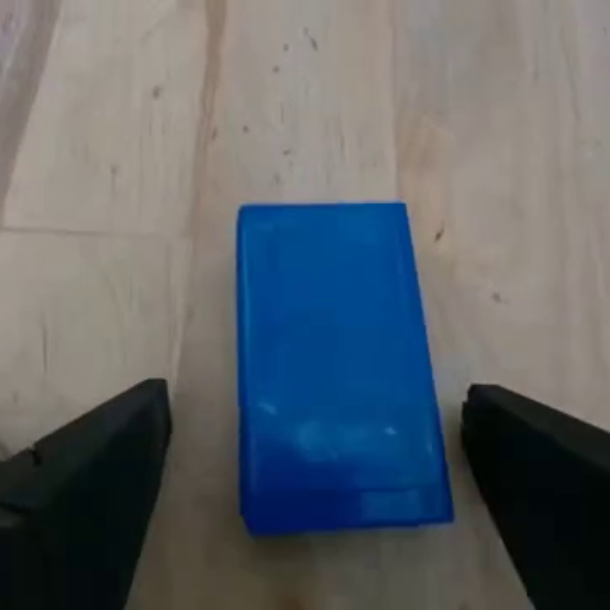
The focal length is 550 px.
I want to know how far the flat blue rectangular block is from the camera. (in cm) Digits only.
9.7
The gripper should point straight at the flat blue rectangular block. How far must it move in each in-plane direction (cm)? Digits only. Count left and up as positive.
(-0.4, 1.3)
